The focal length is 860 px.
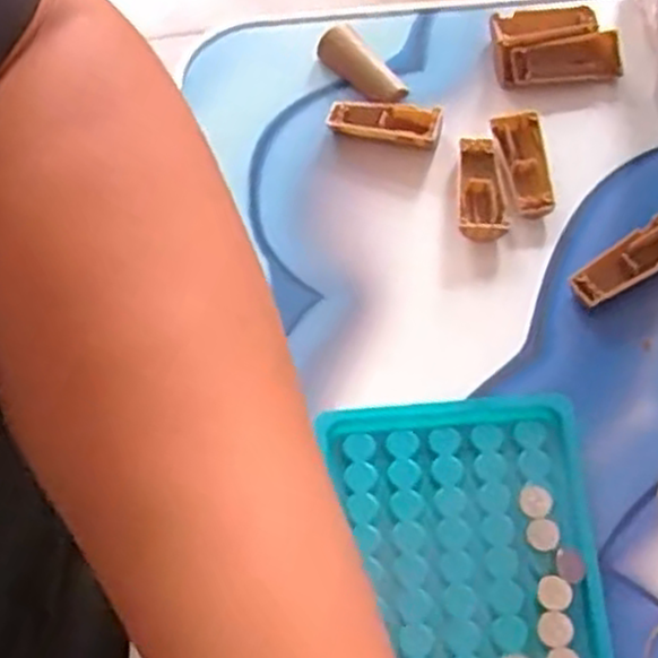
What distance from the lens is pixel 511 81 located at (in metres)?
0.388

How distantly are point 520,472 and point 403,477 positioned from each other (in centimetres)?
4.2

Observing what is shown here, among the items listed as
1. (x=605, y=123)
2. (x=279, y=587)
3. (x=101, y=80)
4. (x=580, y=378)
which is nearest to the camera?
(x=279, y=587)

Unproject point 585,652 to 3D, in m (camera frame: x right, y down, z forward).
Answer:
(0.082, 0.104, 0.269)

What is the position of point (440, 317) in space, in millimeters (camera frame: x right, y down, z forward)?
(44, -5, 339)

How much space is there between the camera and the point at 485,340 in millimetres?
331

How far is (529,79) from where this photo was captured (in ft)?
1.272

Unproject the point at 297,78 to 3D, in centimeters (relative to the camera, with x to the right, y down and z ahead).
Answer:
(-1.5, -12.7, 44.3)

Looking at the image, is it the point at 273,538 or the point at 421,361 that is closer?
the point at 273,538

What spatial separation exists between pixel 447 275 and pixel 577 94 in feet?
0.374

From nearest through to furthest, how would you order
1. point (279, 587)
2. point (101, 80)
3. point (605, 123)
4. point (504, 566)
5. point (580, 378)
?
1. point (279, 587)
2. point (101, 80)
3. point (504, 566)
4. point (580, 378)
5. point (605, 123)

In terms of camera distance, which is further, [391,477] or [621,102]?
[621,102]

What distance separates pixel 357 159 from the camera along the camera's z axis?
38.8 cm

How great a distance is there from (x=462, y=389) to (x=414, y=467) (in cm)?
3.6

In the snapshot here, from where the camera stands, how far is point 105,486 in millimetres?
208

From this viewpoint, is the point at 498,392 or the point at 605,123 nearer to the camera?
the point at 498,392

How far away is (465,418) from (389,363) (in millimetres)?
37

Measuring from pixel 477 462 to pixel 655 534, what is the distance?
6.7 cm

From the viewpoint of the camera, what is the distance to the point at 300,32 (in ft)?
1.432

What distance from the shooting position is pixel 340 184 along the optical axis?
15.01 inches

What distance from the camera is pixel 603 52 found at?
0.386 m

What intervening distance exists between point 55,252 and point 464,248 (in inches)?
7.17

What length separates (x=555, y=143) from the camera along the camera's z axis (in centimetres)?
37.5
